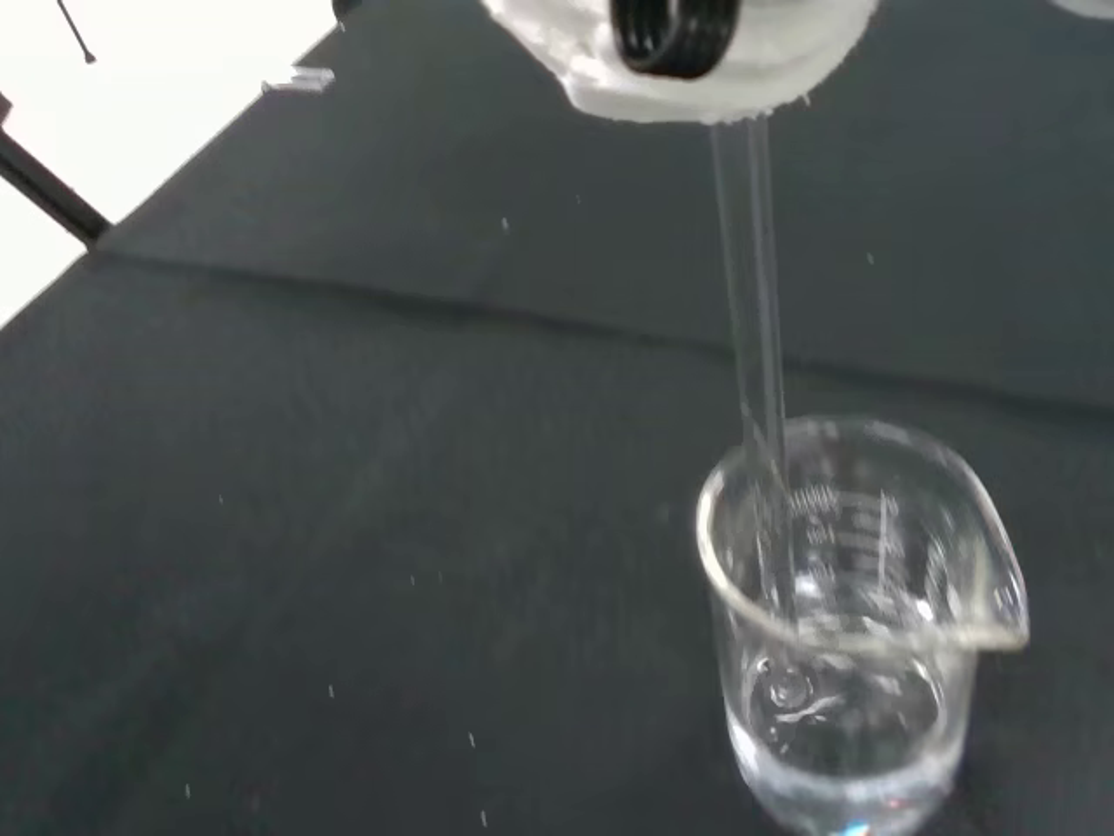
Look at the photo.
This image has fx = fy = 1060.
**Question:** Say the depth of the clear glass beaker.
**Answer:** About 30.0cm

